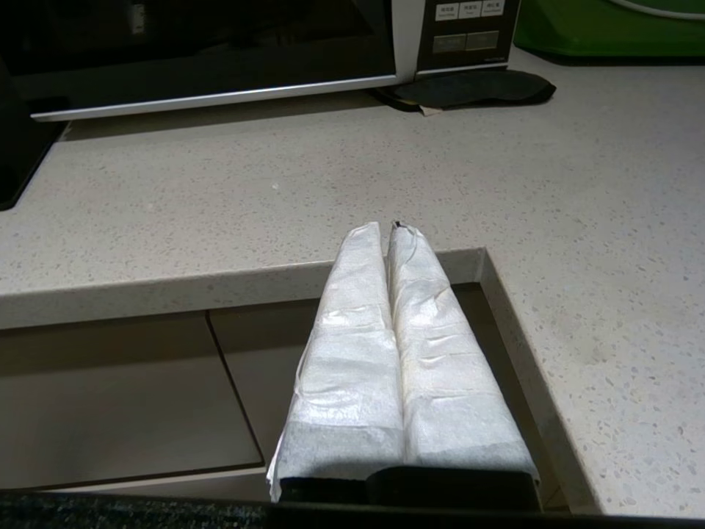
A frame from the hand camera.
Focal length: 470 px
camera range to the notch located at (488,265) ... 32.3 centimetres.
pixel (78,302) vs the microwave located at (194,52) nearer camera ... Pixel (78,302).
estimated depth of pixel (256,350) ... 37.5 centimetres.
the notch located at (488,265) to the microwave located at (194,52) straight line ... 31.2 centimetres.
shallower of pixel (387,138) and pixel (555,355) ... Pixel (555,355).
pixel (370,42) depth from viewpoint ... 42.8 centimetres.
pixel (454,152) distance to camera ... 41.4 centimetres.
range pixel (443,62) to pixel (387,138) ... 10.0 centimetres.
